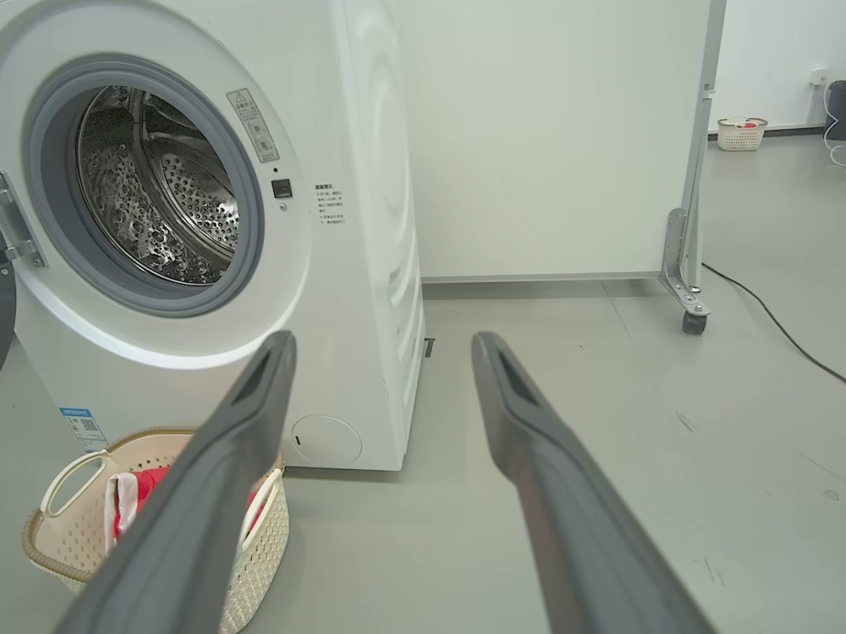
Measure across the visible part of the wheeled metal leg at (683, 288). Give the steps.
Real span ≈ 25.3 cm
Opposite edges: (668, 221), (694, 334)
Apparent span = √((694 − 668)² + (334 − 221)²) = 116 px
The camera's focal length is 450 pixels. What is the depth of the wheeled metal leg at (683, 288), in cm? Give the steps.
Distance = focal length × real span ÷ apparent span = 450 × 25.3 ÷ 116 = 98.1 cm
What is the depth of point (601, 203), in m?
0.982
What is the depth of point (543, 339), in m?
0.966
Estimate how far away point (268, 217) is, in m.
0.518
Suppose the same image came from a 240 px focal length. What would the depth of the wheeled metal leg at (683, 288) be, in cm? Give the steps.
Distance = focal length × real span ÷ apparent span = 240 × 25.3 ÷ 116 = 52.3 cm
